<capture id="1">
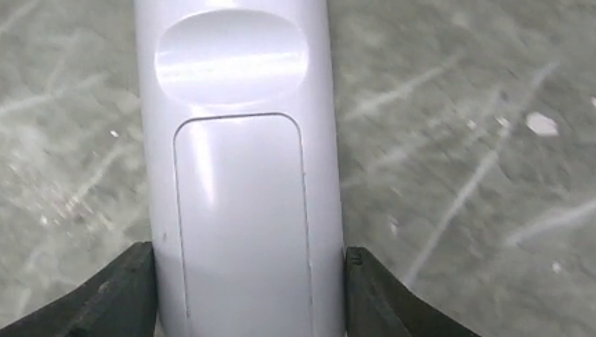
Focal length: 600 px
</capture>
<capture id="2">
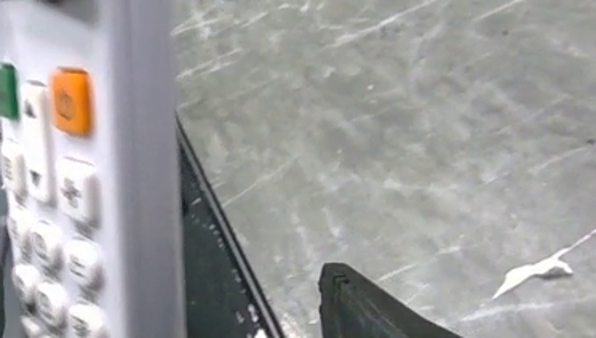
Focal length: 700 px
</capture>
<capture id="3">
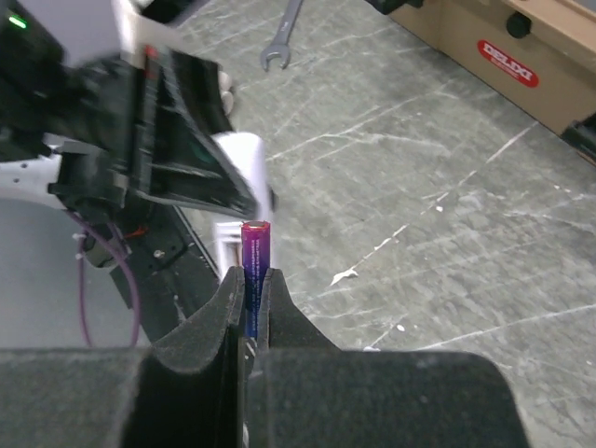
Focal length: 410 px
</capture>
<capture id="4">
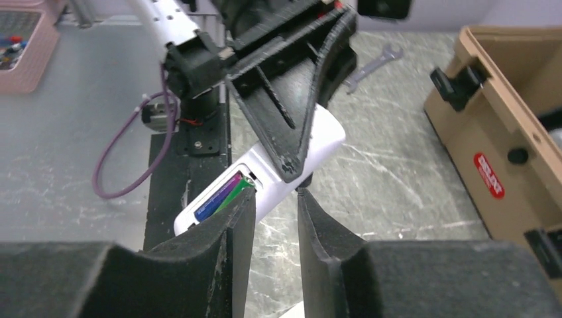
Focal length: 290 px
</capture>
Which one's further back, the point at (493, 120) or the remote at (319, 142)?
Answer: When the point at (493, 120) and the remote at (319, 142) are compared by camera distance, the farther is the point at (493, 120).
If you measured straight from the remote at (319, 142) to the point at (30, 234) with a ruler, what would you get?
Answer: As the crow flies, the remote at (319, 142) to the point at (30, 234) is 43.7 centimeters.
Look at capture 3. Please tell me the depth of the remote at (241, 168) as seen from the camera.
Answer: The remote at (241, 168) has a depth from the camera of 27.2 centimeters.
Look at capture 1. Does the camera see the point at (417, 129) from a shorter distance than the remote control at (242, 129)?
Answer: no
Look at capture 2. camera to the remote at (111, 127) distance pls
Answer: The remote at (111, 127) sits 10.0 centimeters from the camera.
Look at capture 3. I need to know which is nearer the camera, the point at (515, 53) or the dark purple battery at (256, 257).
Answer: In the depth comparison of the point at (515, 53) and the dark purple battery at (256, 257), the closer one is the dark purple battery at (256, 257).
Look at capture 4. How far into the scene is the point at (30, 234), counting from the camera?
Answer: The estimated depth of the point at (30, 234) from the camera is 39.0 centimeters.
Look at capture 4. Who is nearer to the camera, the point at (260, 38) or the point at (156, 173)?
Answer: Looking at the point at (260, 38) and the point at (156, 173), what sits nearer the lens is the point at (260, 38).
